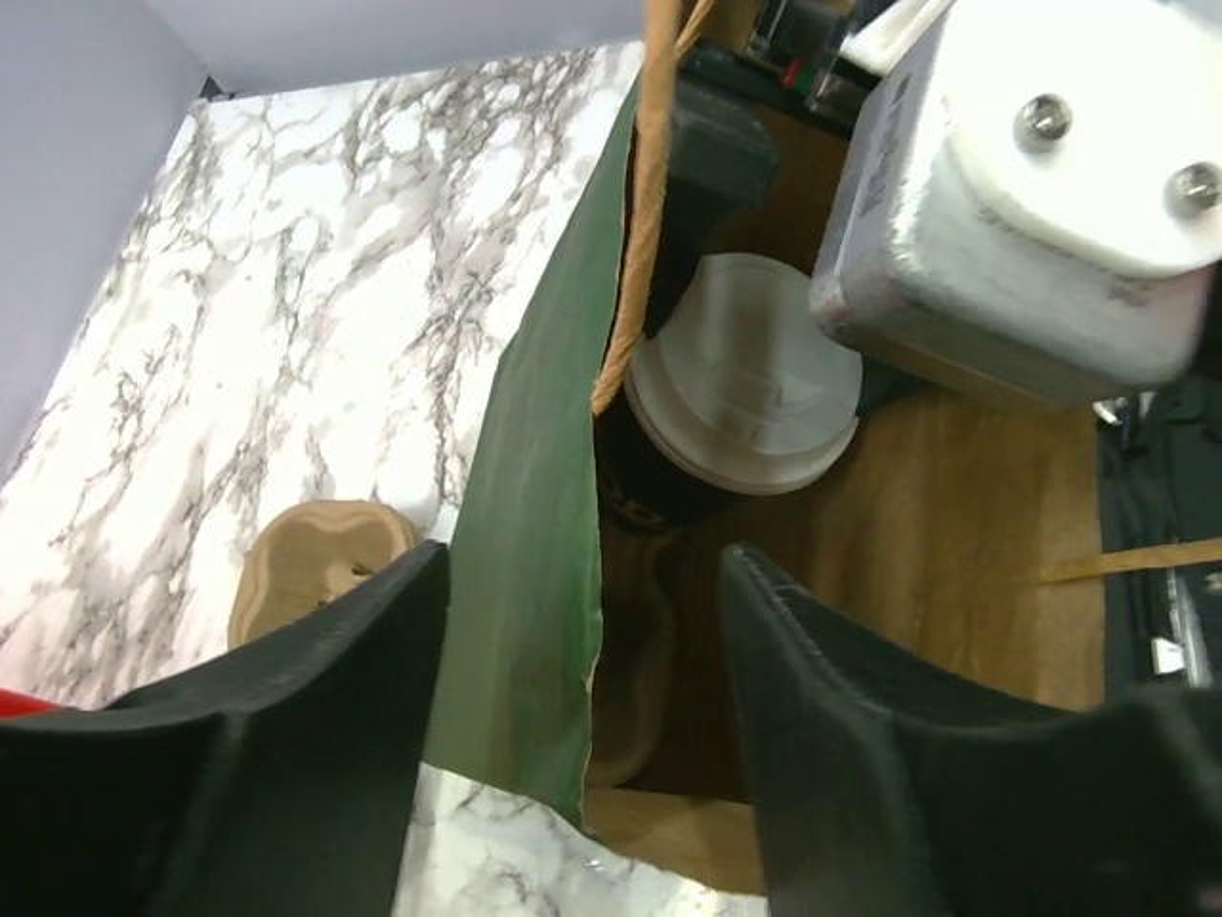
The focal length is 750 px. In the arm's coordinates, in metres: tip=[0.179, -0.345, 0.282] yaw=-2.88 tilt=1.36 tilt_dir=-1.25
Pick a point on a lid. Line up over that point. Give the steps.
Lid: at (745, 373)
Spot straight below the gripper: (745, 739)
Error right in the image ≈ 0.031 m
Error up in the image ≈ 0.092 m
Image right, in the arm's axes = (cos(yaw), sin(yaw)) = (cos(-2.88), sin(-2.88)) = (-0.966, -0.259)
Image up, in the arm's axes = (-sin(yaw), cos(yaw)) = (0.259, -0.966)
Move = error right × image right + error up × image up = 0.031 × (-0.966, -0.259) + 0.092 × (0.259, -0.966) = (-0.006, -0.097) m
Goal = tip + move = (0.179, -0.345) + (-0.006, -0.097) = (0.173, -0.442) m
Length of the move = √((-0.006)² + (-0.097)²) = 0.097 m
Lined up to begin with (within 0.02 m)? 0.097 ≥ 0.02, so no
